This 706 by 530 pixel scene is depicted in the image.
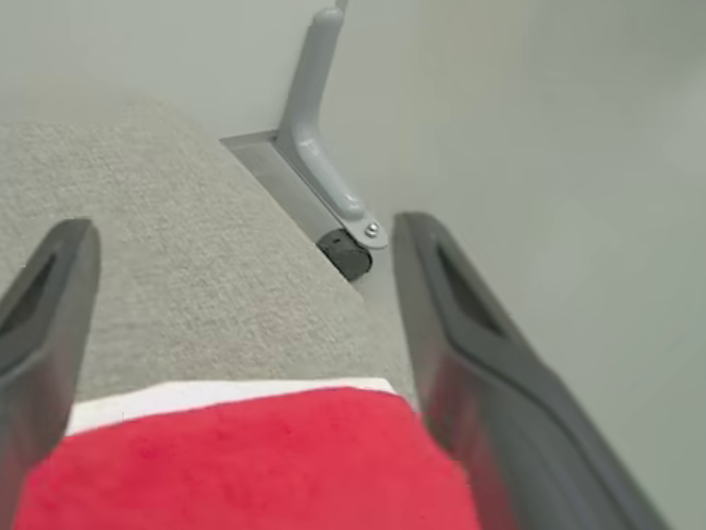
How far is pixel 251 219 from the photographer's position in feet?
1.05

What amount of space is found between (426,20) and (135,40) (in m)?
0.98

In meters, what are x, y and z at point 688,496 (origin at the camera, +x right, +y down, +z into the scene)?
(0.329, 0.227, 0.839)

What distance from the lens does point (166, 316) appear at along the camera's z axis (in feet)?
0.85

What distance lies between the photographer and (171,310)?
263 millimetres

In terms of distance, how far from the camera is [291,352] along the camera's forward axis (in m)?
0.27

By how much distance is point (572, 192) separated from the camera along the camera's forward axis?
1258 millimetres

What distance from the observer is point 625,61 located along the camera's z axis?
167.2 cm

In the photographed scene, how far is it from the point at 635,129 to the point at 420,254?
1.48m

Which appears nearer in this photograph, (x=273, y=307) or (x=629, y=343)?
(x=273, y=307)

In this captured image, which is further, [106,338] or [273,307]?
[273,307]

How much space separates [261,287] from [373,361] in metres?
0.05

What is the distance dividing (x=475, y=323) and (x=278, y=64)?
0.78 metres

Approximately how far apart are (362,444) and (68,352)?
168 millimetres

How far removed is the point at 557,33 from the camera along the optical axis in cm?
168.1

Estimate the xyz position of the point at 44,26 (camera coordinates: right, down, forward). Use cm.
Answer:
(-27.0, -20.9, 60.6)

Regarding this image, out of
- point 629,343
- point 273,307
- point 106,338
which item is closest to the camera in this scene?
point 106,338

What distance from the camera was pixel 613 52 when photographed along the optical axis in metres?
1.69

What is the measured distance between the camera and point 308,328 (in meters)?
0.28

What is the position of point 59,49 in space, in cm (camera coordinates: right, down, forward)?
(-26.5, -19.6, 63.1)

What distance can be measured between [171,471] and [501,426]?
16.0cm

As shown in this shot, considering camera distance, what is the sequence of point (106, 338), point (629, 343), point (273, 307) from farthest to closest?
point (629, 343), point (273, 307), point (106, 338)

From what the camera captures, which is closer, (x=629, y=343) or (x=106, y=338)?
(x=106, y=338)
